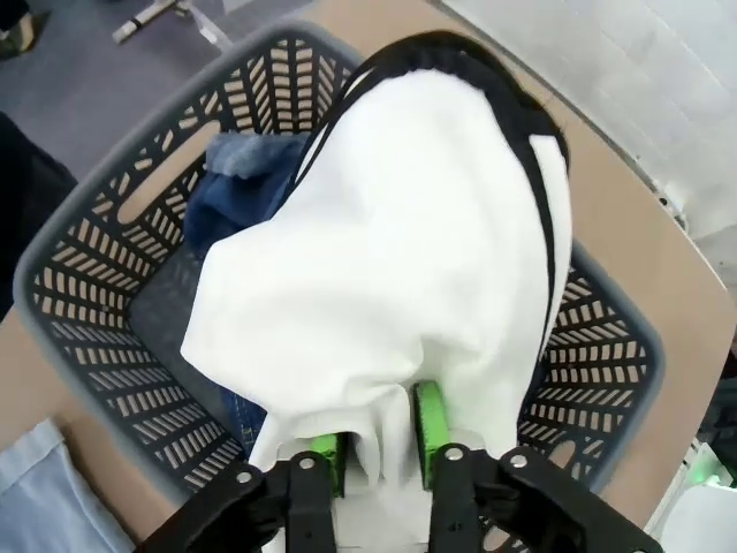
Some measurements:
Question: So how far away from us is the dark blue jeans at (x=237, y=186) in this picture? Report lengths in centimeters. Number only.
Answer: 22.3

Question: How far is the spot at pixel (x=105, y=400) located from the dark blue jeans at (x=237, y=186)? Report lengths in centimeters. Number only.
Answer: 13.5

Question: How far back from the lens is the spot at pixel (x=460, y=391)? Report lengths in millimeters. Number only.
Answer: 127

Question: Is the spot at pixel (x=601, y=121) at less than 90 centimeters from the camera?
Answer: no

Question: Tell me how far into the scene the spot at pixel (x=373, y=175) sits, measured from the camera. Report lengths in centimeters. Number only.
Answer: 12.6

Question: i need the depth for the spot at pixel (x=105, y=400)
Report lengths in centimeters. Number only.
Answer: 16.5

